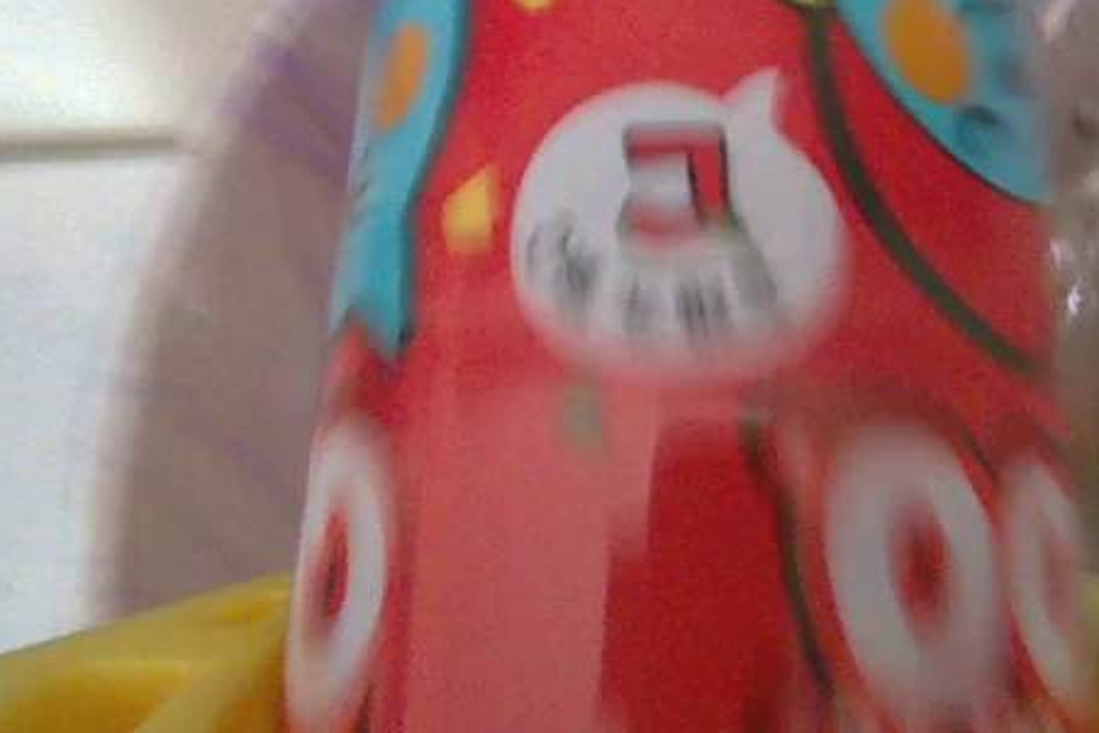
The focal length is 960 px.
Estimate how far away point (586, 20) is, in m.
0.072
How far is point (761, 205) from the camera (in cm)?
6.8
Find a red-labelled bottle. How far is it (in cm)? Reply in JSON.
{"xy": [683, 417], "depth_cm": 6.3}
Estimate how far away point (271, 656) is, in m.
0.074
